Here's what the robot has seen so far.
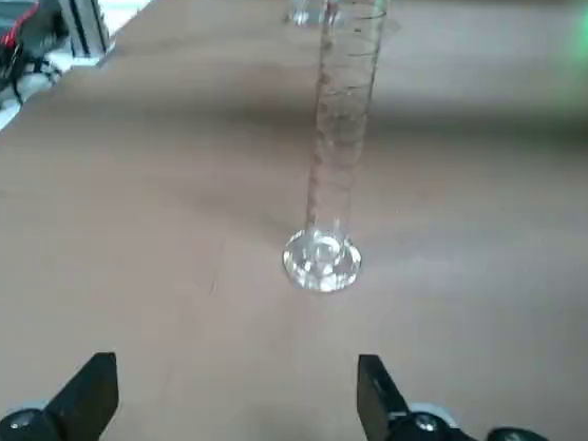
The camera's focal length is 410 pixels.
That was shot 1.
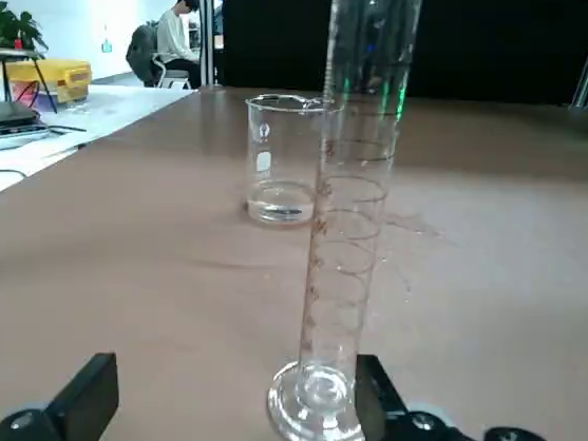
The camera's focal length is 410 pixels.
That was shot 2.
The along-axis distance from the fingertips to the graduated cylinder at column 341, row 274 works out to 0.02 metres.
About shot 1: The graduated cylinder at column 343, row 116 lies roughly 0.14 metres from the fingertips.
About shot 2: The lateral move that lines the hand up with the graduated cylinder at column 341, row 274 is 0.04 metres to the right.
